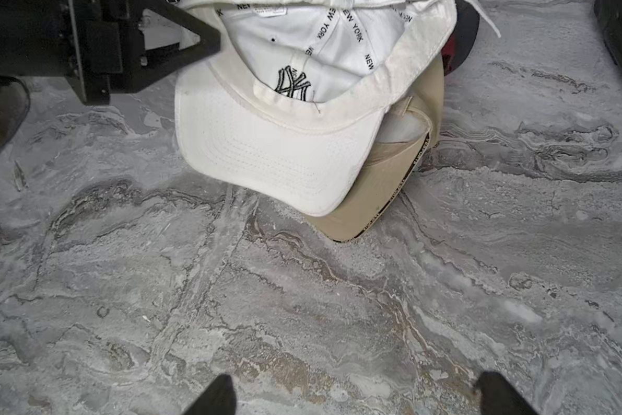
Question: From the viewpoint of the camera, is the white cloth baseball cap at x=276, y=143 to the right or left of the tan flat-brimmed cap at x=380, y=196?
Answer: left

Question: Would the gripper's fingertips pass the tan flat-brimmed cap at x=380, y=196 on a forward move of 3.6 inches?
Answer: no

